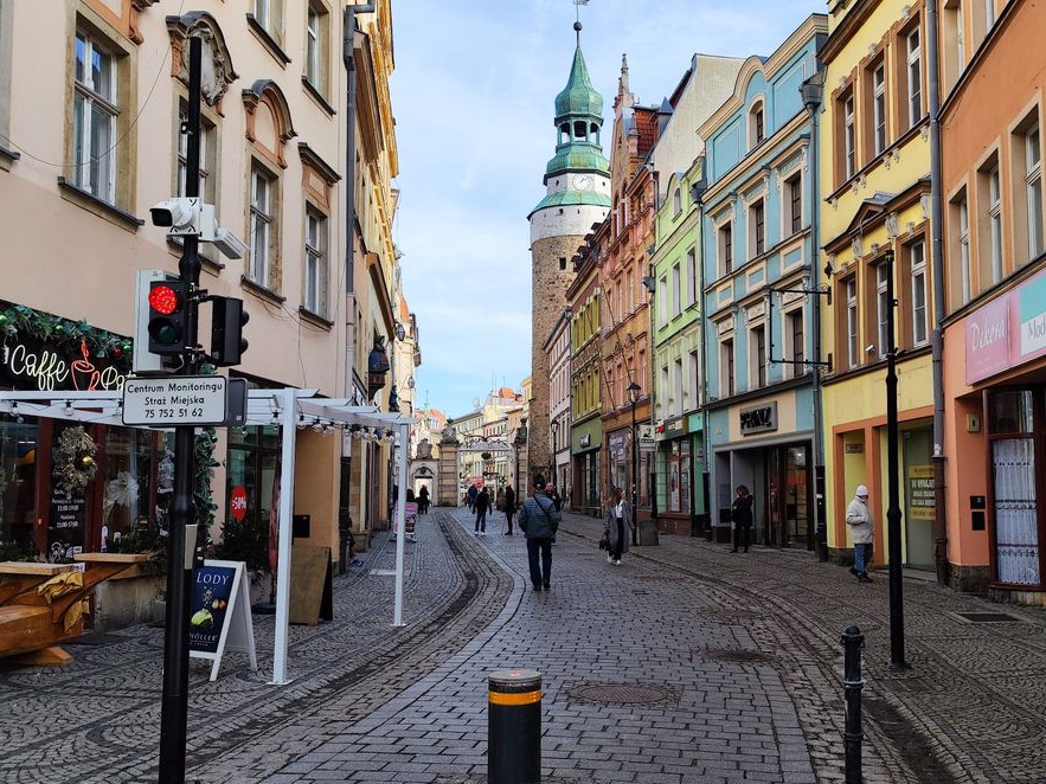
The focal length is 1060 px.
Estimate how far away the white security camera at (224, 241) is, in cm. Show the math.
Edge pixels: (202, 229), (243, 255)
Real span ≈ 31.2 cm
Span in pixels = √((243 - 202)² + (255 - 229)²) = 49 px
Distance = focal length × real span / span in pixels = 1060 × 31.2 / 49 = 674.9 cm
